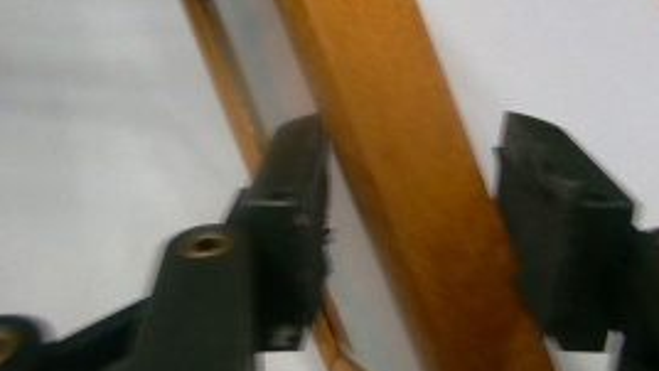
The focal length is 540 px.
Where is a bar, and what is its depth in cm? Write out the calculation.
Location: (357, 25)
Edge pixels: (342, 160), (457, 116)
Apparent size = √((457 - 342)² + (160 - 116)²) = 123 px
Real size ≈ 2.1 cm
Distance from the camera = focal length × real size / apparent size = 540 × 2.1 / 123 = 9.2 cm
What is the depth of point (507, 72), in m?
0.314
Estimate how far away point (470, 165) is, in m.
0.093
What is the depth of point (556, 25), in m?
0.347
